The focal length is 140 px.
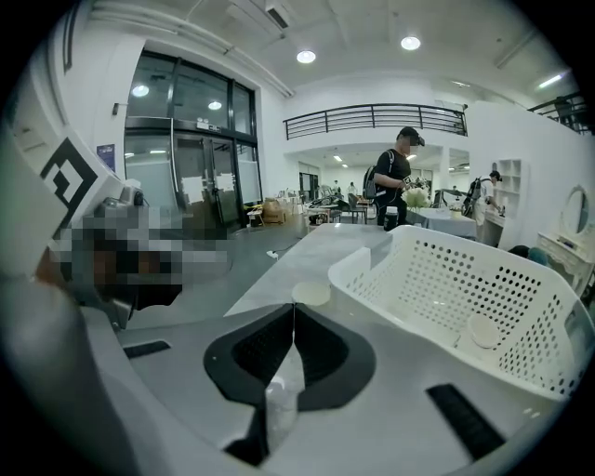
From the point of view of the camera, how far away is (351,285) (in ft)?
0.507

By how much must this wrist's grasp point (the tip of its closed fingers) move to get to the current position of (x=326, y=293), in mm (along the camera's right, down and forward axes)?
(65, 62, 161)

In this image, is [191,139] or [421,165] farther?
[421,165]

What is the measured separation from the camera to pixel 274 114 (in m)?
3.988

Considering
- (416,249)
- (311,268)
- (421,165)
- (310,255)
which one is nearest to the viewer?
(416,249)

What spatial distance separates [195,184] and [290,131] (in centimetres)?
397.8

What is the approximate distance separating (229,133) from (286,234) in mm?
3082

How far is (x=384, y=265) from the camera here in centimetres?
21.0

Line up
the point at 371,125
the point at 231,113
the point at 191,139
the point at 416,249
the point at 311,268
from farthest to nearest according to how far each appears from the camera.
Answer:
the point at 371,125
the point at 231,113
the point at 191,139
the point at 311,268
the point at 416,249

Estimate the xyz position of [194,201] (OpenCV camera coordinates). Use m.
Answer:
(-2.247, -0.766, 2.625)

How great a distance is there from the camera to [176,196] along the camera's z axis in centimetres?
225.0

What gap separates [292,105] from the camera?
414.9 centimetres

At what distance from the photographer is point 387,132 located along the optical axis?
10.299ft

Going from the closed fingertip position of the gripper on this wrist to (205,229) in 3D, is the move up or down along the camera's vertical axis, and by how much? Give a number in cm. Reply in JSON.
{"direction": "up", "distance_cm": 22.0}

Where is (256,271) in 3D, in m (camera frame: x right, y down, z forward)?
(-0.585, 0.503, 1.903)

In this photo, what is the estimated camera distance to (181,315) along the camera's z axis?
1160mm

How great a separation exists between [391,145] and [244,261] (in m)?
5.024

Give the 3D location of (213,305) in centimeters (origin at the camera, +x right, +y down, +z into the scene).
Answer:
(-95.6, 78.6, 136.2)

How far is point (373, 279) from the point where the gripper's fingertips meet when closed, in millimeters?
148

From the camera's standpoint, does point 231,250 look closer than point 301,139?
Yes

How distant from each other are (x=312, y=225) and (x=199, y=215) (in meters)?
2.518

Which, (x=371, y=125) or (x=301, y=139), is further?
(x=301, y=139)

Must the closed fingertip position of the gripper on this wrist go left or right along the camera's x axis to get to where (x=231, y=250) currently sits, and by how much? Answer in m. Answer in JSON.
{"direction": "left", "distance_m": 1.295}

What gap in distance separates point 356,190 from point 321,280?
597.6 centimetres

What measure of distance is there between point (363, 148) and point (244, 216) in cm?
441.3

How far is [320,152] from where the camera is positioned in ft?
15.658

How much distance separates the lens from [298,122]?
4.313 m
